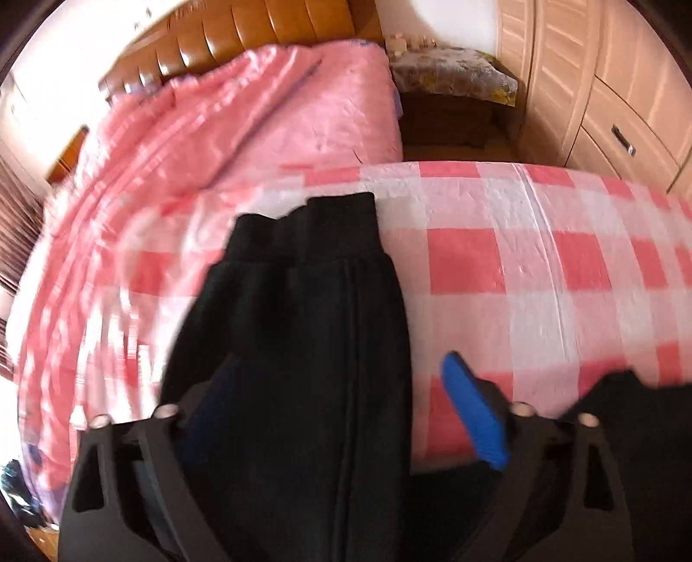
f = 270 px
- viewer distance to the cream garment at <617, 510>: No cream garment in view.
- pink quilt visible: Yep.
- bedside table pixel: <450, 82>
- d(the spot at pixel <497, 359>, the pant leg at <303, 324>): 0.136 meters.
